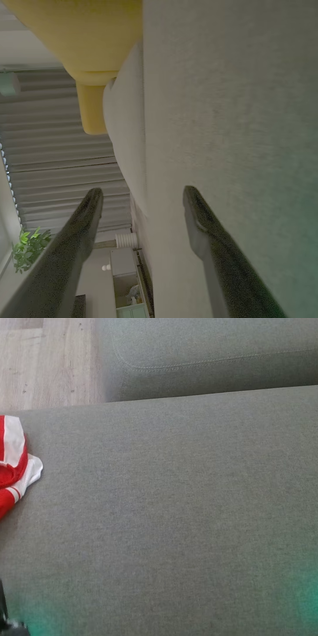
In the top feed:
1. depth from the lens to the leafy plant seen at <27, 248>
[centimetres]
Approx. 295.9cm.
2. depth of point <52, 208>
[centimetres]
Approx. 374.2cm.
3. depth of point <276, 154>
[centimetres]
Approx. 11.0cm.
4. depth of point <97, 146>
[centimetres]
Approx. 369.0cm.
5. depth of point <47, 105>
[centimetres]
Approx. 334.1cm.
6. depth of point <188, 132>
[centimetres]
Approx. 19.3cm.
